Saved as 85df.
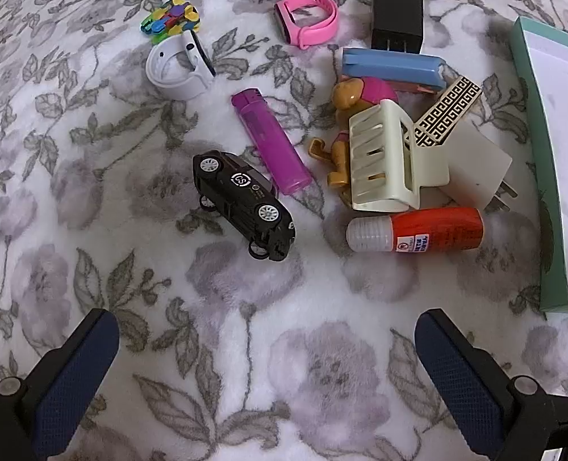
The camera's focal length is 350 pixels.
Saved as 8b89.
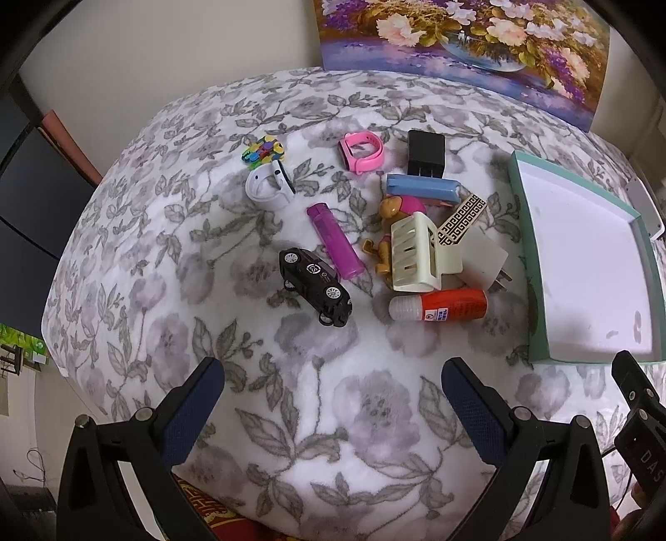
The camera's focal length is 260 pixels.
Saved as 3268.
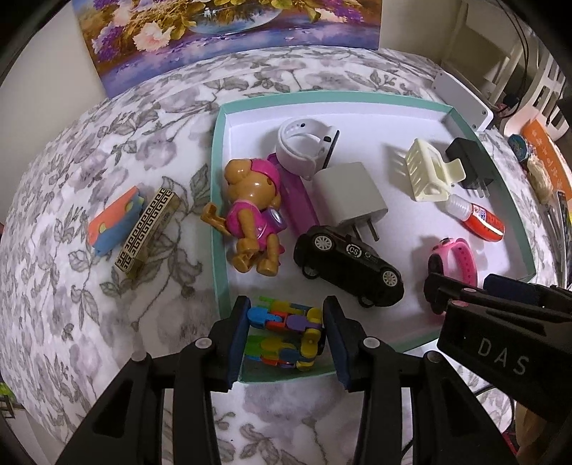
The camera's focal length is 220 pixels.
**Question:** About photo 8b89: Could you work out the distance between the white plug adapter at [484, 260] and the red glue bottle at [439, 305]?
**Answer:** about 5.5 cm

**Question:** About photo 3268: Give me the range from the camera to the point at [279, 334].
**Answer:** about 10.9 cm

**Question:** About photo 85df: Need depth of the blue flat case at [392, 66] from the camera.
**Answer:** about 19.1 cm

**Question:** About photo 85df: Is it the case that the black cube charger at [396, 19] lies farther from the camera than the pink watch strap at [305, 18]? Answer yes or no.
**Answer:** no

